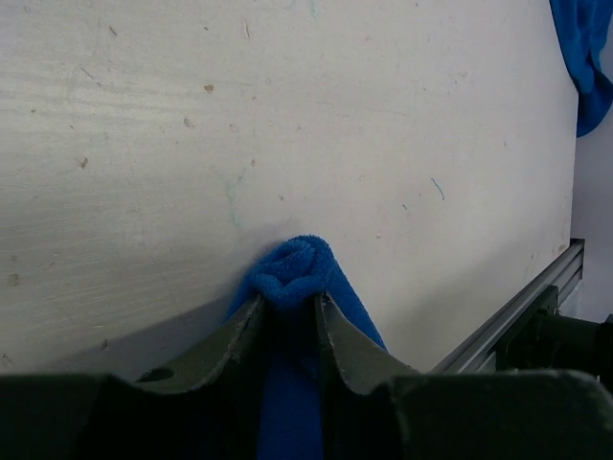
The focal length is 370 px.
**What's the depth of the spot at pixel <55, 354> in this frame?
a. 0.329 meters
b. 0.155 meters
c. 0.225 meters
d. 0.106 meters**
d

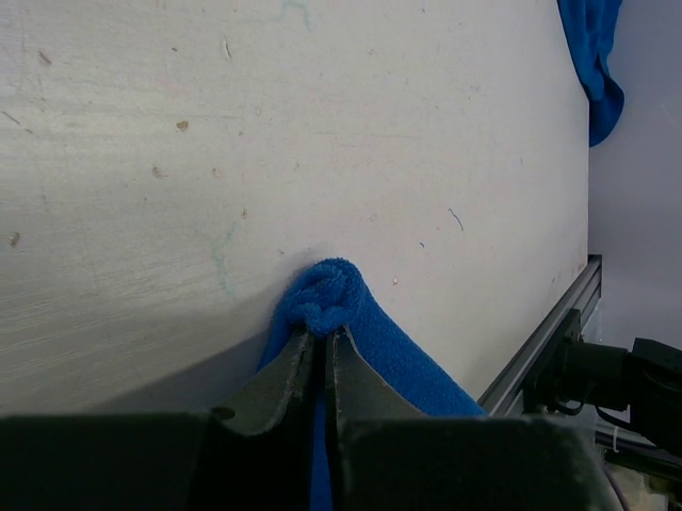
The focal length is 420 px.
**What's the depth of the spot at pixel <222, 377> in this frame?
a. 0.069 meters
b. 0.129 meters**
b

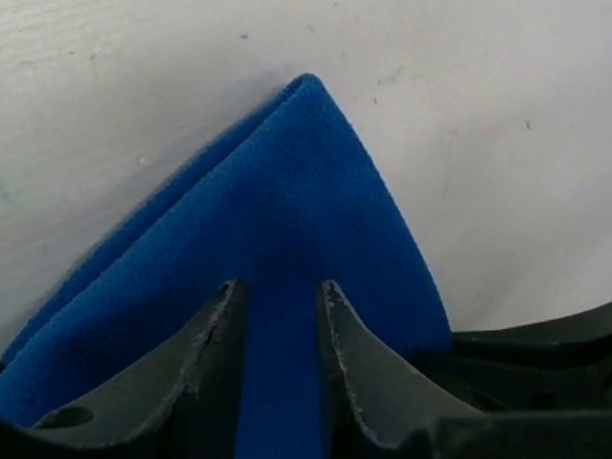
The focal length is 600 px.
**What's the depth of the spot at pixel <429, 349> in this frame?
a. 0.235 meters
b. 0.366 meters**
a

